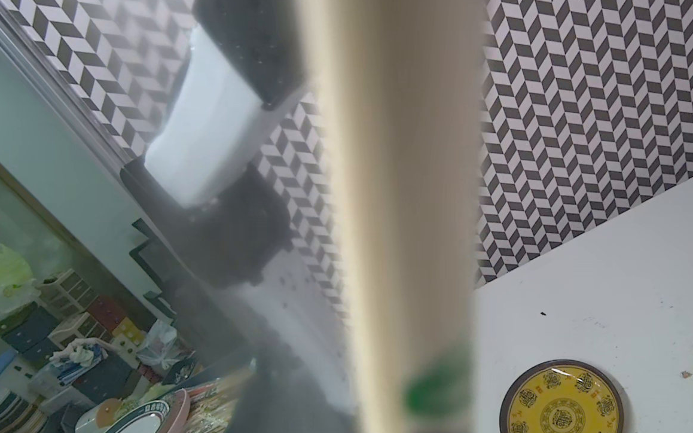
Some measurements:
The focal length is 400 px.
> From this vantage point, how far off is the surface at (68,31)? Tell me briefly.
The camera is separated from the surface at (68,31) by 63.2 cm.
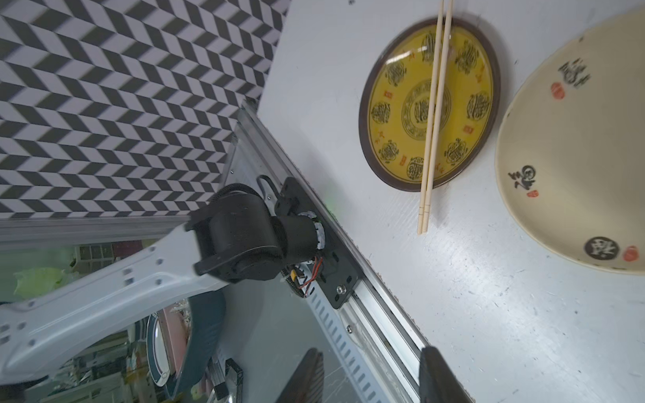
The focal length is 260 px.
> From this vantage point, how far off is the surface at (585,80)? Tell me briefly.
The camera is separated from the surface at (585,80) by 16.2 cm.
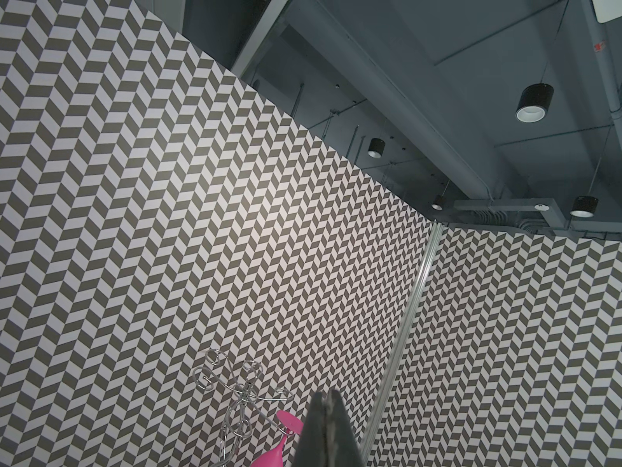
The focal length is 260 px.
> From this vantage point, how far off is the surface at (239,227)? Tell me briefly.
The camera is separated from the surface at (239,227) by 61.7 cm.
